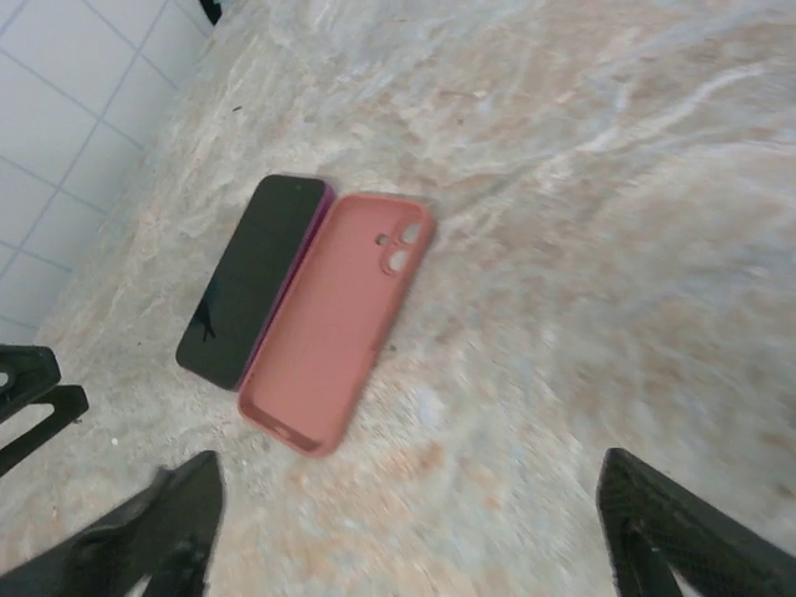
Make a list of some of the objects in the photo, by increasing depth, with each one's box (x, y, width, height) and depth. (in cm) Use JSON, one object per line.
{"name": "pink phone case", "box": [239, 194, 195, 262], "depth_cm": 27.3}
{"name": "black smartphone", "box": [177, 175, 156, 214], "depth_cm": 31.5}

